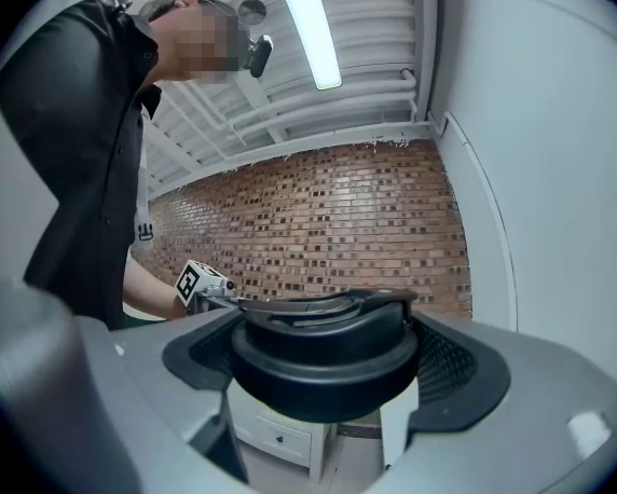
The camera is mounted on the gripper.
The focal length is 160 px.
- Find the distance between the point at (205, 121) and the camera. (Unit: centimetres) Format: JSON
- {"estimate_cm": 156.9}
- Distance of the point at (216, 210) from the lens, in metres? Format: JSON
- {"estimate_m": 1.788}
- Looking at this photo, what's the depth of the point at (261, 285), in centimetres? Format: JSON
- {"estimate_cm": 131.8}
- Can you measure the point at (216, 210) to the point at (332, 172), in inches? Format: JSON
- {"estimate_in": 55.3}
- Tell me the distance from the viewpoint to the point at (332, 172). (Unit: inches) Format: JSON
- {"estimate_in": 53.5}
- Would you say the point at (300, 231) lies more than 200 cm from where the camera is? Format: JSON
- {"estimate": false}
